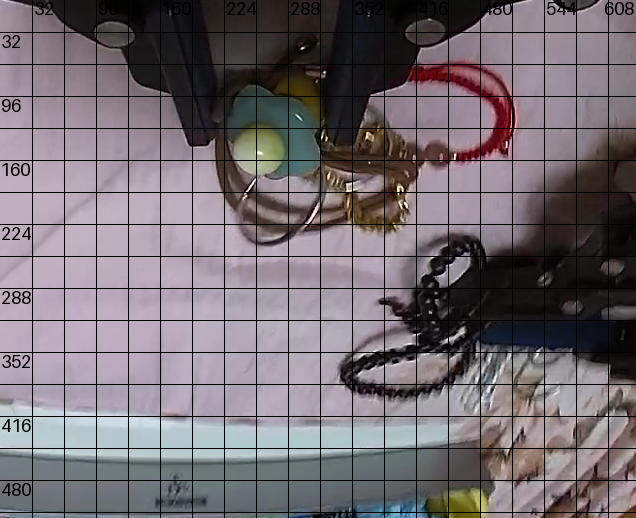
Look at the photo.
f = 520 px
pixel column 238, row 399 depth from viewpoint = 20 cm
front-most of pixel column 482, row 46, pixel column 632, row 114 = Pixel column 482, row 46
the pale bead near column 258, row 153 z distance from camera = 11 cm
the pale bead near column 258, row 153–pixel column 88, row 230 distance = 6 cm
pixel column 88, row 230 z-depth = 14 cm
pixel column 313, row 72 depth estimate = 12 cm
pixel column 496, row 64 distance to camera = 14 cm
